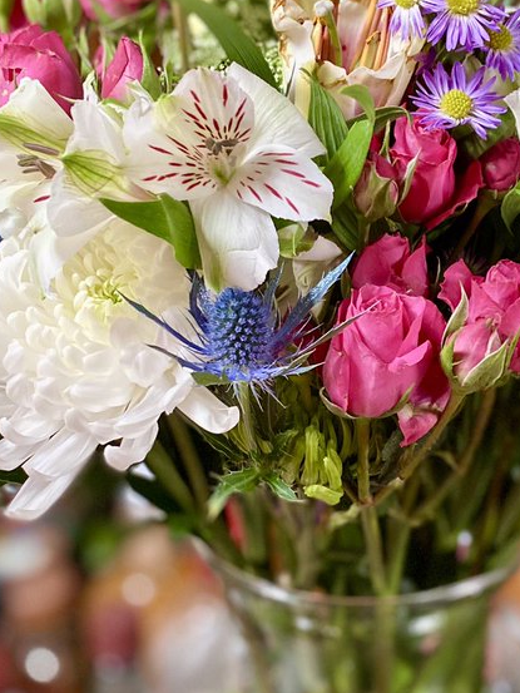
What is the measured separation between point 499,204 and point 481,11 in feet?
0.24

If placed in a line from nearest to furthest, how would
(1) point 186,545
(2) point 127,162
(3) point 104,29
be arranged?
(2) point 127,162
(3) point 104,29
(1) point 186,545

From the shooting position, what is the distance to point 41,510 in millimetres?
416

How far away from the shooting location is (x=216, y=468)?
0.50 m

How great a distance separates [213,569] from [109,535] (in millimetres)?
321

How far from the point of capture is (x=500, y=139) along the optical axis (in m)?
0.43

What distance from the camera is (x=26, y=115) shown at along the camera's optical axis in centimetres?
38

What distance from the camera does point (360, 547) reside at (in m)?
0.52

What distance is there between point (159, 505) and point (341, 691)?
13 cm

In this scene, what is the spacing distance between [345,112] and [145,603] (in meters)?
0.94

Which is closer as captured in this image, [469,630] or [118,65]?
[118,65]

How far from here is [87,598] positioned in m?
1.20

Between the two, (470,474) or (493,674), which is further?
(493,674)

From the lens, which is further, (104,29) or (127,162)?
(104,29)

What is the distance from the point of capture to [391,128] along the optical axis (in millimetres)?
425

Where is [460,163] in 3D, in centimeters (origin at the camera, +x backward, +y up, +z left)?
(-43, 6, -7)

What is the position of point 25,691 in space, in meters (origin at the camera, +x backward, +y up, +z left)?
(-1.09, -0.28, 0.19)

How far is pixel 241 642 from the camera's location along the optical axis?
64 cm

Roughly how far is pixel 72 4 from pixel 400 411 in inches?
7.7

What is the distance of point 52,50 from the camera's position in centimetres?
43

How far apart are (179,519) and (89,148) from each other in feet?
0.63

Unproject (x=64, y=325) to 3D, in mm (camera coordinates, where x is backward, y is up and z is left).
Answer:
(-390, 6, 58)

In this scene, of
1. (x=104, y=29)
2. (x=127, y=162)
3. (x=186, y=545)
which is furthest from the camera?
(x=186, y=545)
